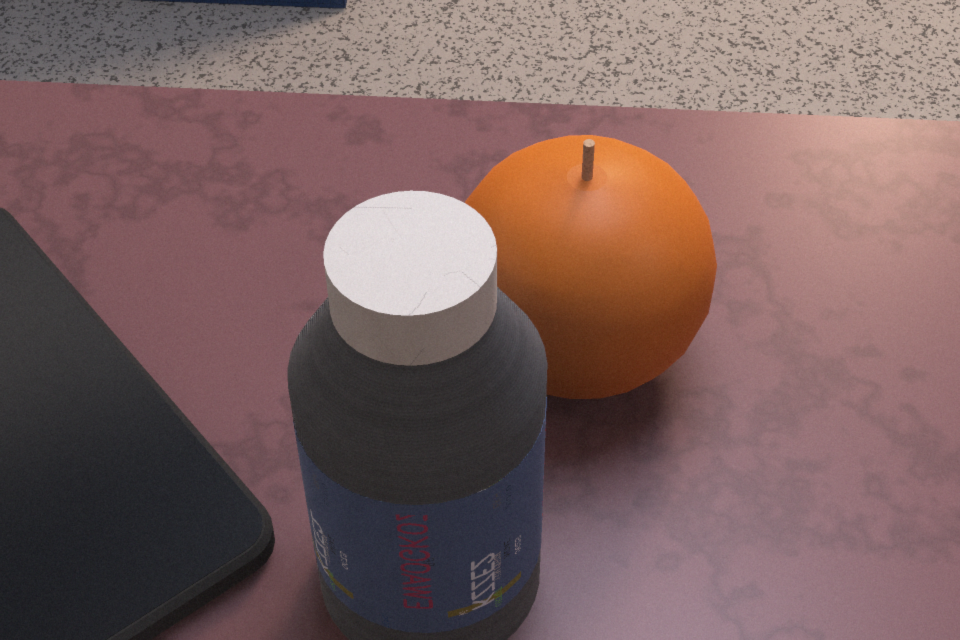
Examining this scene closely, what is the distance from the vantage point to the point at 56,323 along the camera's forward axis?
0.381 metres

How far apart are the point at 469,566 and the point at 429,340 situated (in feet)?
0.194

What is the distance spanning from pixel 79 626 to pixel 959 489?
0.654ft

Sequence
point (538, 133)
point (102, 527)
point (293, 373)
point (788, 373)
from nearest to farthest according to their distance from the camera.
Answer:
point (293, 373) < point (102, 527) < point (788, 373) < point (538, 133)

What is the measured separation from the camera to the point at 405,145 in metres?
0.435

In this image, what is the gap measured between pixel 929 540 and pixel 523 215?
0.117m

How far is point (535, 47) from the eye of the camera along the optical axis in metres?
1.468

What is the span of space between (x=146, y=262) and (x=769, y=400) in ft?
0.543

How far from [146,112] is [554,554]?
0.189 m

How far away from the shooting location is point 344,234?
26.8cm

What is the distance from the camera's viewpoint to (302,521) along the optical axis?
35.1cm

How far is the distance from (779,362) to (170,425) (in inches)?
5.86

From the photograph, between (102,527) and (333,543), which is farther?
(102,527)

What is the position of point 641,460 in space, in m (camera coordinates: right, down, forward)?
(0.038, 0.033, 0.361)

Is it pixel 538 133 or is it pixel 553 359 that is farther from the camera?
pixel 538 133

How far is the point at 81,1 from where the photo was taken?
1523 mm

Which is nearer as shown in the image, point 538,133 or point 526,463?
point 526,463

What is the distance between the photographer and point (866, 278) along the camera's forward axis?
0.399m

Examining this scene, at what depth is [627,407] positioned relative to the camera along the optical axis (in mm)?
372

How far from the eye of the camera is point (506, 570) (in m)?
0.309

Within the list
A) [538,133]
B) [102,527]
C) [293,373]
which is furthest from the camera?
[538,133]

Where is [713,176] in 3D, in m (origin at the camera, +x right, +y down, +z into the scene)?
(0.065, -0.040, 0.426)

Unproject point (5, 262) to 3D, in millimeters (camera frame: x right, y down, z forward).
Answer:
(-122, -15, 395)
